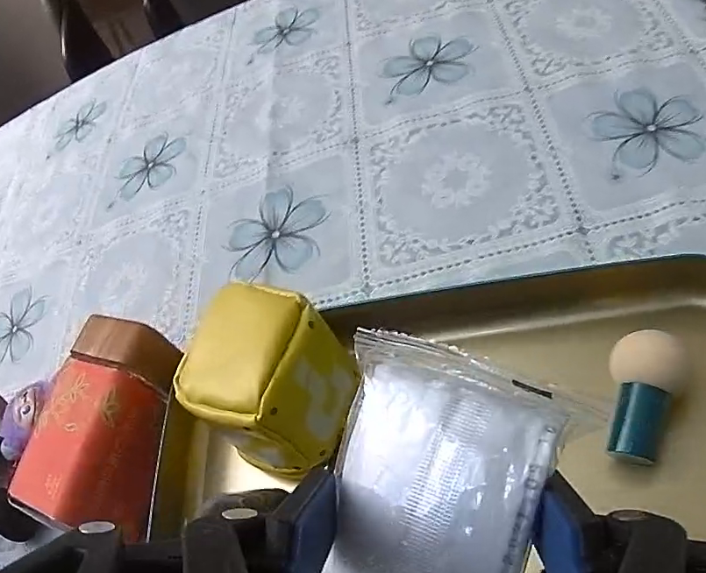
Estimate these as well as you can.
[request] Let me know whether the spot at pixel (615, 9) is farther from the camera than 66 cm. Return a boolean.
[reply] False
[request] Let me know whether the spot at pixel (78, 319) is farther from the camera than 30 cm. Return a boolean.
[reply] True
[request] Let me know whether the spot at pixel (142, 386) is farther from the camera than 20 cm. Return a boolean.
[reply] True
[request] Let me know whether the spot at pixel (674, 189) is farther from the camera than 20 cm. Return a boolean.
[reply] True
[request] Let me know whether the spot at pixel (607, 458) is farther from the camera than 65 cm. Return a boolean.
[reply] False
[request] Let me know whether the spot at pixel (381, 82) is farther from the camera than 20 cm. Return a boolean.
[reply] True
